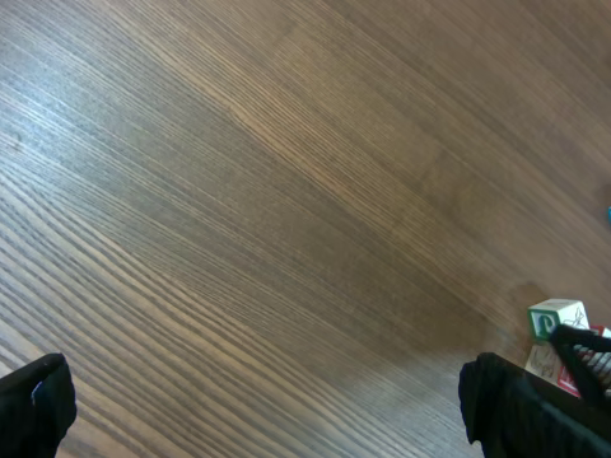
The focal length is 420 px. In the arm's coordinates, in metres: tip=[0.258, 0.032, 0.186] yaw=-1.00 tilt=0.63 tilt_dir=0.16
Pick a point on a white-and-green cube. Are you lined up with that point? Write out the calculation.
White-and-green cube: at (556, 312)
Going straight down, the gripper lands at: (191, 309)
Error right in the image: about 0.299 m
Error up in the image: about -0.004 m
Image right, in the arm's axes = (cos(yaw), sin(yaw)) = (cos(-1.00), sin(-1.00)) = (0.540, -0.841)
Image up, in the arm's axes = (-sin(yaw), cos(yaw)) = (0.841, 0.540)
Move = error right * image right + error up * image up = 0.299 * (0.540, -0.841) + (-0.004) * (0.841, 0.540) = (0.158, -0.254) m
New position = tip + move = (0.258, 0.032) + (0.158, -0.254) = (0.416, -0.222) m
Distance to move = sqrt(0.158^2 + (-0.254)^2) = 0.299 m
Lined up (within 0.02 m)? 0.299 >= 0.02, so no
